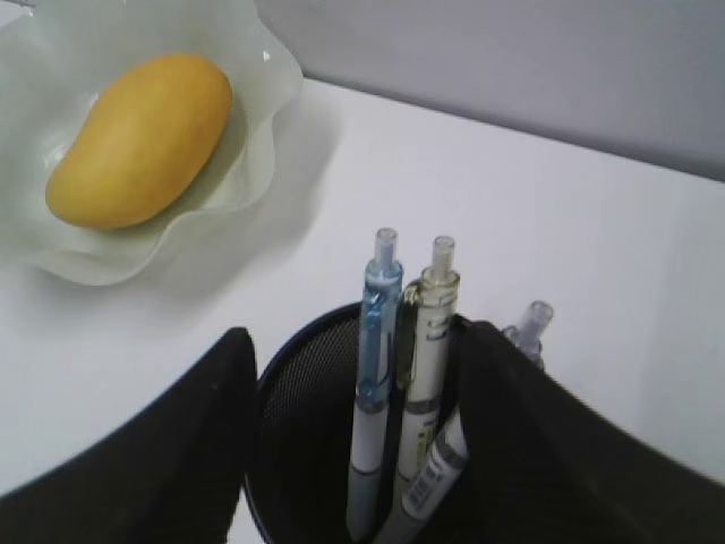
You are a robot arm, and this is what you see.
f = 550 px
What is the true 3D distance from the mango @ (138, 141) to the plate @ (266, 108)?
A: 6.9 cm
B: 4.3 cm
A
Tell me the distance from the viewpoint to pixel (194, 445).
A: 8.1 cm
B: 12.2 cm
A
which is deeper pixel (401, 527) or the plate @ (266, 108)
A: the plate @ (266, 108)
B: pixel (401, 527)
A
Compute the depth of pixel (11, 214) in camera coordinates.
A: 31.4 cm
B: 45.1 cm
A
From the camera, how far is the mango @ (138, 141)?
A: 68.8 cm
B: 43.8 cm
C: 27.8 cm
C
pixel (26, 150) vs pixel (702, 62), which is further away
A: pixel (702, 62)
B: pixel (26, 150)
B
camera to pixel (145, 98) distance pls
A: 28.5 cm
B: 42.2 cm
A
